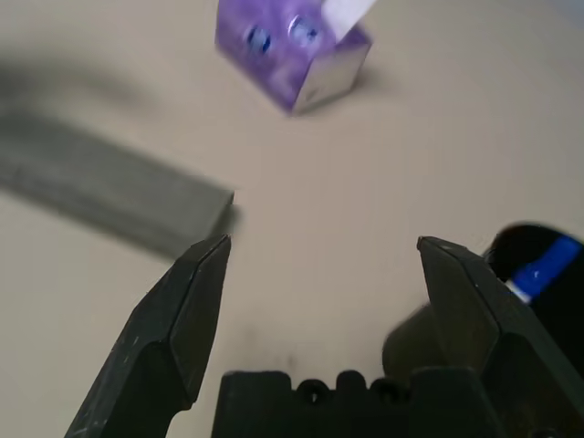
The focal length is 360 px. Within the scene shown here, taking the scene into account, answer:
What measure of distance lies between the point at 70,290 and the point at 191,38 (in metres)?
0.282

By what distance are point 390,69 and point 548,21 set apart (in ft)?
1.926

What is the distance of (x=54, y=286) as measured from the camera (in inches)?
7.84

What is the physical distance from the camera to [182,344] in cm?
8.1

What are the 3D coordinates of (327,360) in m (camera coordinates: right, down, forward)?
(0.025, 0.087, 0.220)

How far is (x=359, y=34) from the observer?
34.0 centimetres

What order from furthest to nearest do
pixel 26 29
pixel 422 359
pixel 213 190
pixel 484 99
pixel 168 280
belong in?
pixel 484 99, pixel 26 29, pixel 213 190, pixel 422 359, pixel 168 280

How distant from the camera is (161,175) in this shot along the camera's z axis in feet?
0.751

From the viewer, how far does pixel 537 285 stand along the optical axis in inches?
7.28

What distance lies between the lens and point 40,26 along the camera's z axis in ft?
1.033

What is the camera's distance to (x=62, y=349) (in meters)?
0.184

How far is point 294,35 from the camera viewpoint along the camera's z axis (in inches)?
12.21

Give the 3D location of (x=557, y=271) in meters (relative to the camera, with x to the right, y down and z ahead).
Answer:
(0.137, 0.027, 0.181)

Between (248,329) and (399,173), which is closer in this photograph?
(248,329)

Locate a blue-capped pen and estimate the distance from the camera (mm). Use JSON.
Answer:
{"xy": [538, 268], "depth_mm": 184}

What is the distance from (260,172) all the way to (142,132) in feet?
0.316

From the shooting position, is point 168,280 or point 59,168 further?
point 59,168

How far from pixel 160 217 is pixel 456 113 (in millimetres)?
376
